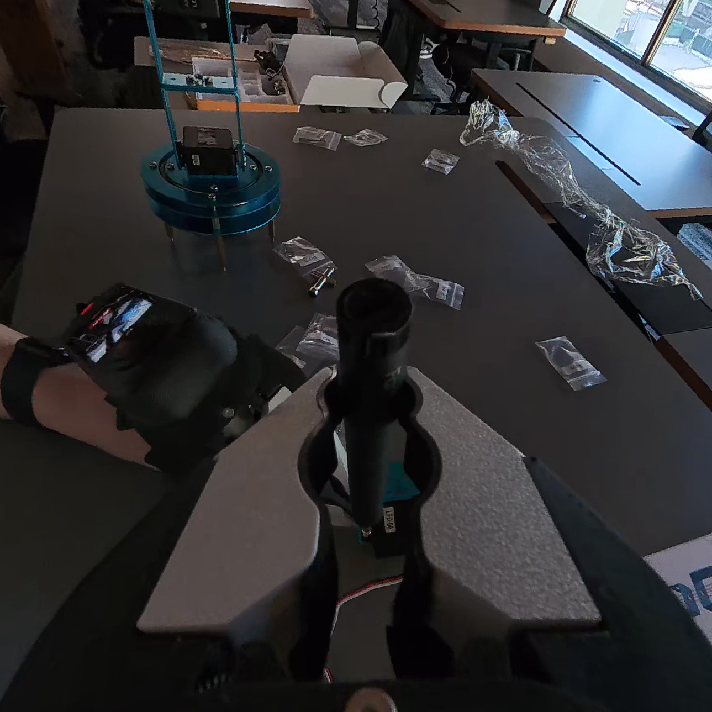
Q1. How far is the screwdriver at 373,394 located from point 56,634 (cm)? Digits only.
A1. 7.9

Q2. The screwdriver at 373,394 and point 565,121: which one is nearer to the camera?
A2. screwdriver at 373,394

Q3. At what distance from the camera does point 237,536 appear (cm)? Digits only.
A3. 7.5

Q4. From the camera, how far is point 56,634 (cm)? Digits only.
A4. 6.0

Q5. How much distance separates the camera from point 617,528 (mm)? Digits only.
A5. 306

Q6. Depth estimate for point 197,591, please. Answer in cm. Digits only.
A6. 6.5

